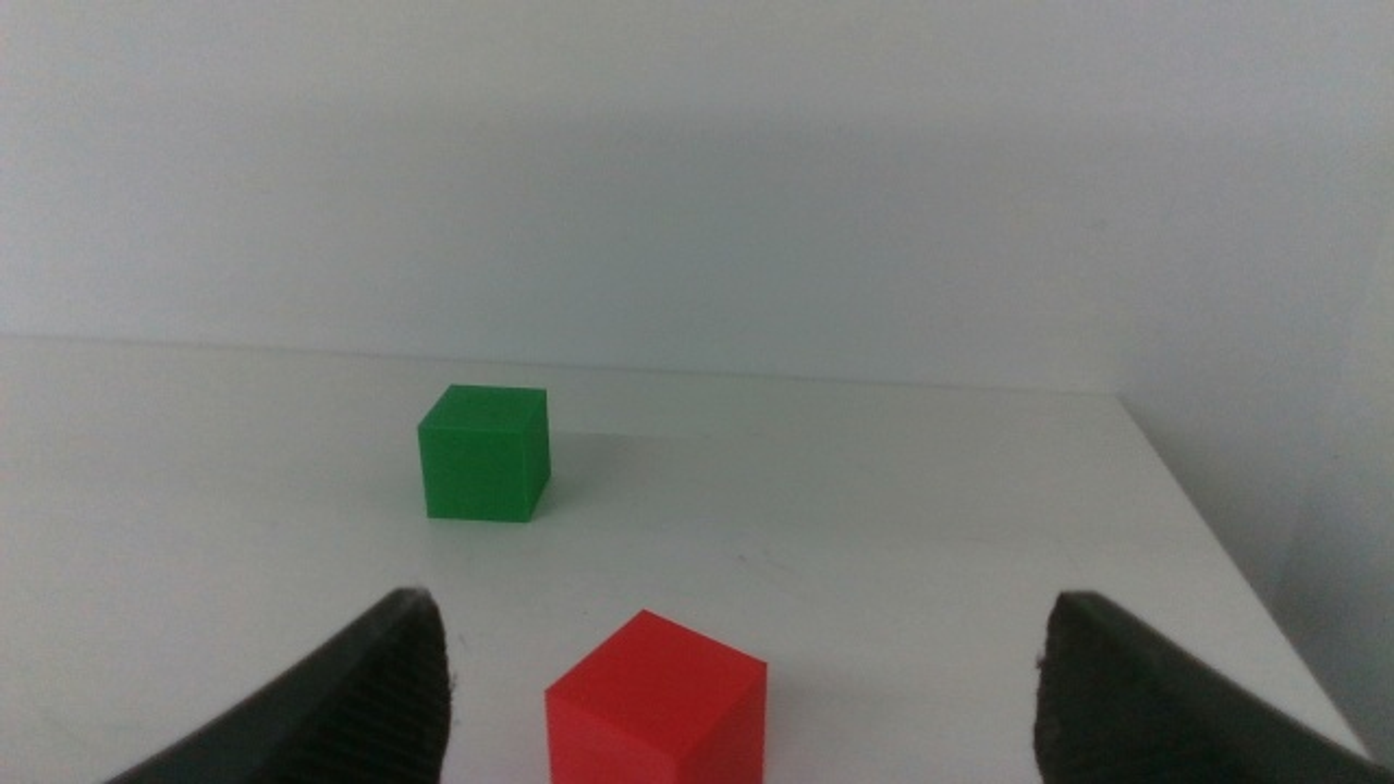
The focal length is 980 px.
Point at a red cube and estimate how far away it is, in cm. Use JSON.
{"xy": [656, 702], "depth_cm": 28.3}
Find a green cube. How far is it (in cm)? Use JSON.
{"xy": [482, 454], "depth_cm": 46.4}
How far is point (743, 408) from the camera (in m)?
0.606
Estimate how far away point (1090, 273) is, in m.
0.613
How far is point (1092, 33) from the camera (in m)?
0.557
